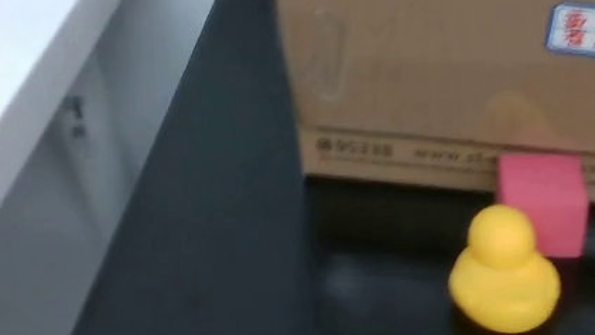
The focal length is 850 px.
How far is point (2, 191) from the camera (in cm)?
41.7
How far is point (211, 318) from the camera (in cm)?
38.6
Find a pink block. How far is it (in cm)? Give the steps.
Pixel: (542, 185)
Edge pixels: (510, 205), (587, 205)
Apparent size = 587 - 510 = 77 px
Physical size ≈ 3.4 cm
Distance from the camera = focal length × physical size / apparent size = 850 × 3.4 / 77 = 37.5 cm
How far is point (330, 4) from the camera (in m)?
0.382
